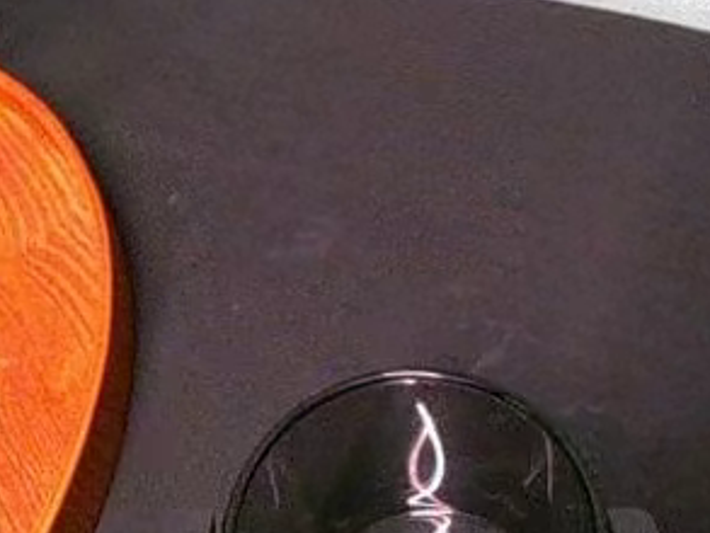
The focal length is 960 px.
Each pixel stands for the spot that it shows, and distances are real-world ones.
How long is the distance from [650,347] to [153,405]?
0.131m

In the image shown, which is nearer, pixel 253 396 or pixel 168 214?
pixel 253 396

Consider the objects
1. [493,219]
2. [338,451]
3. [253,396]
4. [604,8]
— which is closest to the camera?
[338,451]

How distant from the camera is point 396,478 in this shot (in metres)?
0.197

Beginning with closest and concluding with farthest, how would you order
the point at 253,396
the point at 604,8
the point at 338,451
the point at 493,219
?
the point at 338,451
the point at 253,396
the point at 493,219
the point at 604,8

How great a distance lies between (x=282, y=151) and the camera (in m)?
0.312

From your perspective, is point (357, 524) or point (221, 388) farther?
point (221, 388)

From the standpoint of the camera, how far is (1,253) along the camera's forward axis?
0.965 ft

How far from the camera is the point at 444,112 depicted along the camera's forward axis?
0.313m

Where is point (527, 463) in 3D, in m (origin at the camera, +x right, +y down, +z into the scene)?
(0.033, 0.038, 0.184)

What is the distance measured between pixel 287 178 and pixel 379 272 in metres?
0.052

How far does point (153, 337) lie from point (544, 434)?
0.130 meters

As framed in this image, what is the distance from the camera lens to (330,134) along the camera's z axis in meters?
0.314

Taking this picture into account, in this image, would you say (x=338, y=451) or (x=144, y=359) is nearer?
(x=338, y=451)

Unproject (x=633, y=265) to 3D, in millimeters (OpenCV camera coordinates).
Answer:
(77, 0, 262)

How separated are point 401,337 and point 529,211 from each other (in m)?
0.057

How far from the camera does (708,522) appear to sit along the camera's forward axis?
0.213m

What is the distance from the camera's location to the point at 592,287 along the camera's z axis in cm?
25.9

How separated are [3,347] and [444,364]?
0.406 feet

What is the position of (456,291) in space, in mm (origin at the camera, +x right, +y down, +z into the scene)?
(28, 7, 265)

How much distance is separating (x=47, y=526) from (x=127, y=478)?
0.028 m

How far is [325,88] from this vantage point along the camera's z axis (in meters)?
0.330

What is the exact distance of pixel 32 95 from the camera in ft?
1.046
